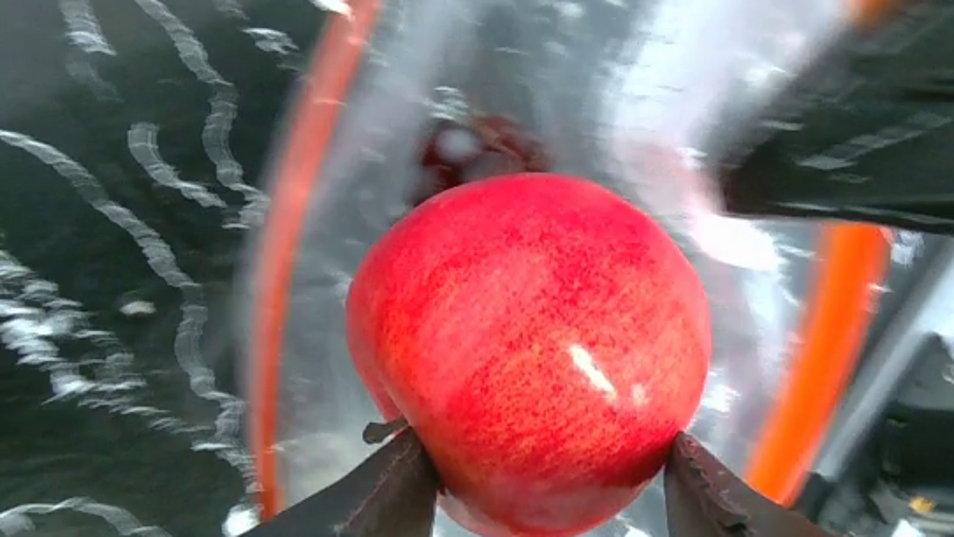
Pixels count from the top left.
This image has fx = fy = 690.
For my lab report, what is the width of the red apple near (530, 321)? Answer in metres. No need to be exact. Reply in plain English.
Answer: Measured across, the red apple near (530, 321) comes to 0.06 m.
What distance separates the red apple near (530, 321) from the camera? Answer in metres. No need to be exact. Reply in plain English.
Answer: The red apple near (530, 321) is at a depth of 0.12 m.
